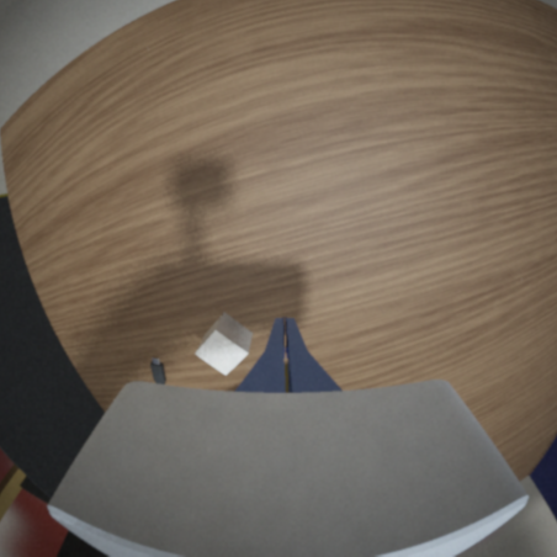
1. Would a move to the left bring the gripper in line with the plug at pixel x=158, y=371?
yep
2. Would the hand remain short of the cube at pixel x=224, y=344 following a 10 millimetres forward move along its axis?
yep
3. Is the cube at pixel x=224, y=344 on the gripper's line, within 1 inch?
nope
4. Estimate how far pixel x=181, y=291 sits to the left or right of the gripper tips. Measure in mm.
It's 85 millimetres left.
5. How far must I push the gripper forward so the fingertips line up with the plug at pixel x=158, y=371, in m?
The plug at pixel x=158, y=371 is 0.048 metres ahead.
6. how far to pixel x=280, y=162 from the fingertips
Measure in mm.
Estimated at 111 millimetres.
